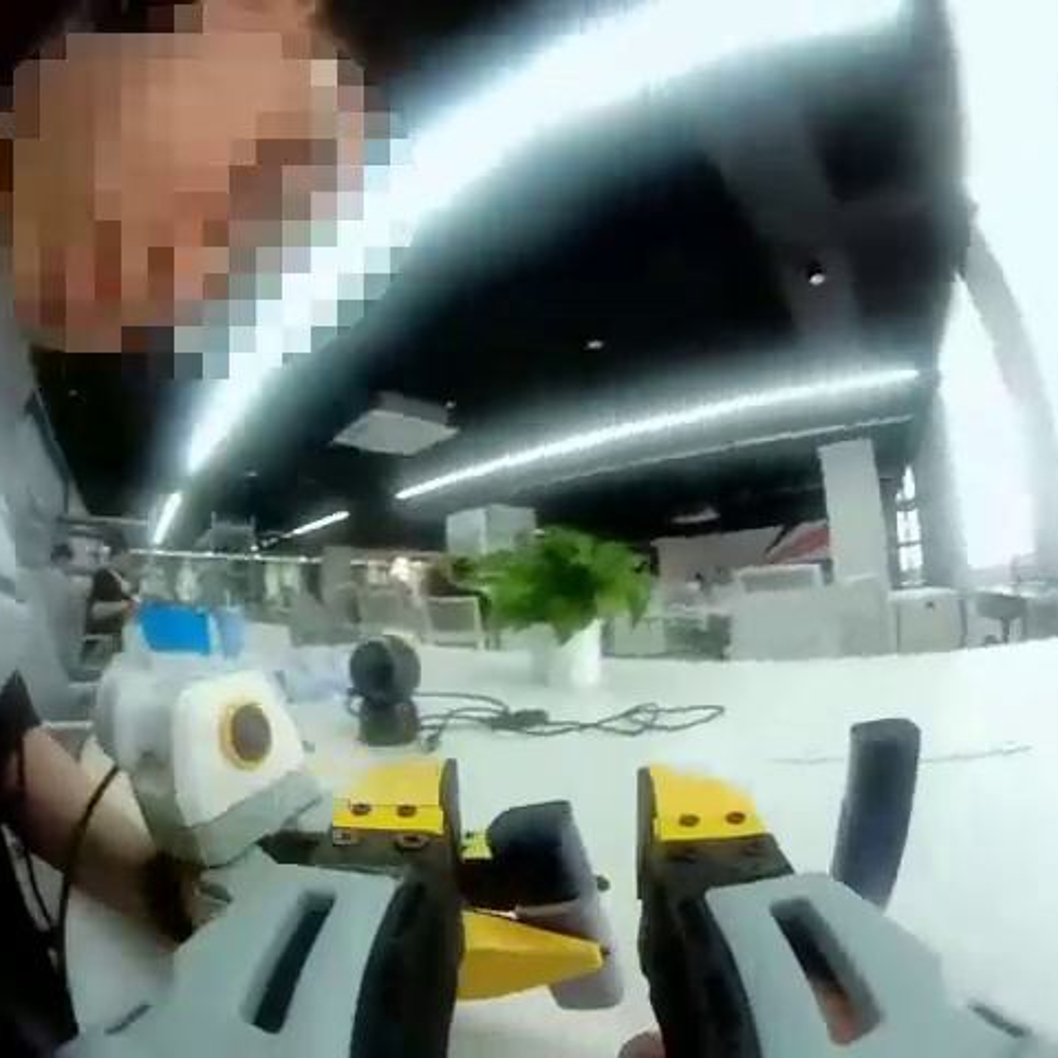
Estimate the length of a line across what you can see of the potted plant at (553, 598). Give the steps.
Actual span ≈ 25.4 cm
Edges: (516, 630), (618, 545)
Span in pixels = √((618 - 516)² + (630 - 545)²) = 133 px
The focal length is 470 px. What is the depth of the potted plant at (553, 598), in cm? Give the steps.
Distance = focal length × actual span / span in pixels = 470 × 25.4 / 133 = 89.8 cm
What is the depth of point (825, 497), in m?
4.485
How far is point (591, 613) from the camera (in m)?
0.863
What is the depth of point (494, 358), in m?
3.142
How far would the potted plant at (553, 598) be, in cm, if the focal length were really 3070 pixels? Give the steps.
Distance = focal length × actual span / span in pixels = 3070 × 25.4 / 133 = 586.3 cm
